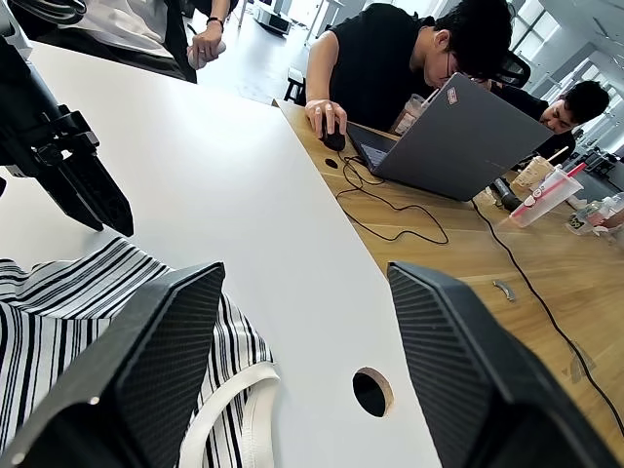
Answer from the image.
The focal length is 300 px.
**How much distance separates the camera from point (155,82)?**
53.0 centimeters

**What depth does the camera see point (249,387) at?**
25.7 centimeters

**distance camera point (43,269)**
24.0 centimeters

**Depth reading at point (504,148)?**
64.0 centimeters

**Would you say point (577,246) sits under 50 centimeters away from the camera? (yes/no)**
no

